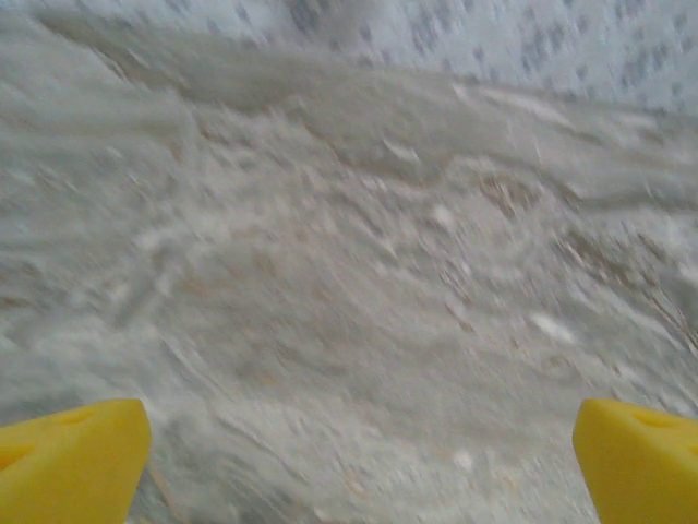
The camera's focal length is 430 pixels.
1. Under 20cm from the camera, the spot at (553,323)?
no
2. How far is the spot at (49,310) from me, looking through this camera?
23.8cm
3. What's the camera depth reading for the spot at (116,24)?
37.5cm
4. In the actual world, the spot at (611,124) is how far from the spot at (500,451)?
35.9cm
